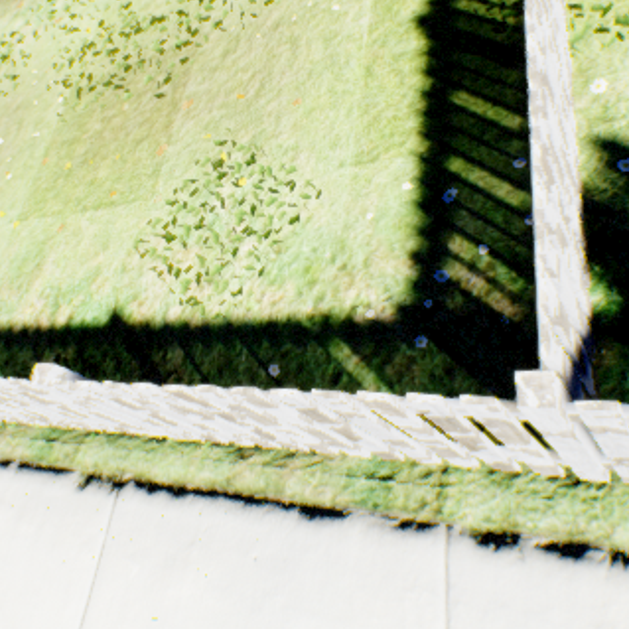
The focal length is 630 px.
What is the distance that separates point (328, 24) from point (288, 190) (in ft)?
5.79

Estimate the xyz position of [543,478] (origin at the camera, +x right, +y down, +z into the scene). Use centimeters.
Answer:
(107, 73, 336)

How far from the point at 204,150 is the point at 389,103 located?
1791 millimetres

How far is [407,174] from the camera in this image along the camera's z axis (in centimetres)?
440

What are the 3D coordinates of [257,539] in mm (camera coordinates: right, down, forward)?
(-348, 1211, 3860)

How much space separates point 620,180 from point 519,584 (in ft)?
7.16

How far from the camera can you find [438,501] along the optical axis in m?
3.48

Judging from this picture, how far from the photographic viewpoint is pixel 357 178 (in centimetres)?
459

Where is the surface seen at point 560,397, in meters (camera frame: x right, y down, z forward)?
(0.82, 0.25, 2.31)

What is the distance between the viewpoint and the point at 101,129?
647 cm

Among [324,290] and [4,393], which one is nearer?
[4,393]

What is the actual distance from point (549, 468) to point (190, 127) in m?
4.21

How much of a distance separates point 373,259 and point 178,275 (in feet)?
5.53

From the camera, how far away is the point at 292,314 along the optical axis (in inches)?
174

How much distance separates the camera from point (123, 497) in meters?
4.40

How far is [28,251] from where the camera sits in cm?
620

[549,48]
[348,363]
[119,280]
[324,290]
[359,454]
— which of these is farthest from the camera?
[119,280]

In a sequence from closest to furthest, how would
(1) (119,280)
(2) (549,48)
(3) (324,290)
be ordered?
(2) (549,48) < (3) (324,290) < (1) (119,280)

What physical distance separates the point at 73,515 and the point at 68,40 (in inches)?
243

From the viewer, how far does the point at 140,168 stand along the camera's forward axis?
5.86m

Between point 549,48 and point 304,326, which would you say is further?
point 304,326

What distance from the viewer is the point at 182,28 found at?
21.3ft

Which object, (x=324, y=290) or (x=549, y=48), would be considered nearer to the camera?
(x=549, y=48)
